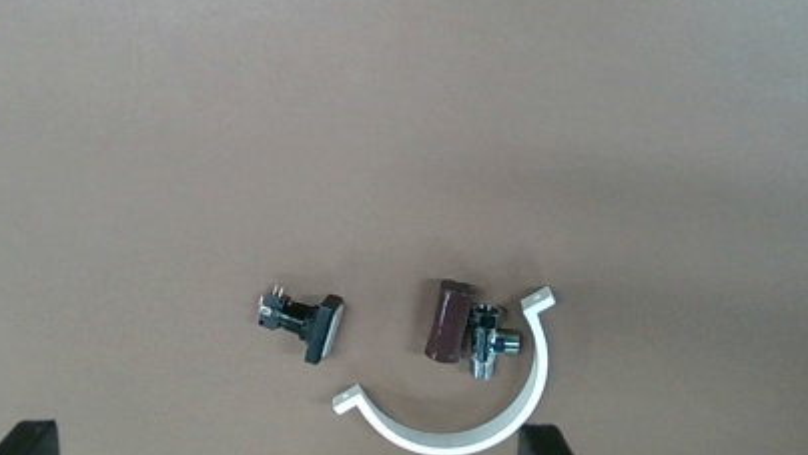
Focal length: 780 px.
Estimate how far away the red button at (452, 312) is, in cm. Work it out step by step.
True span ≈ 6.4 cm
Opposite edges: (441, 360), (460, 283)
Apparent span = sqrt((460 - 441)^2 + (360 - 283)^2) = 79 px
Depth = focal length * true span / apparent span = 780 * 6.4 / 79 = 63.2 cm
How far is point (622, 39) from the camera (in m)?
0.592
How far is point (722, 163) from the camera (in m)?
0.602
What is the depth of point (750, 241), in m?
0.611
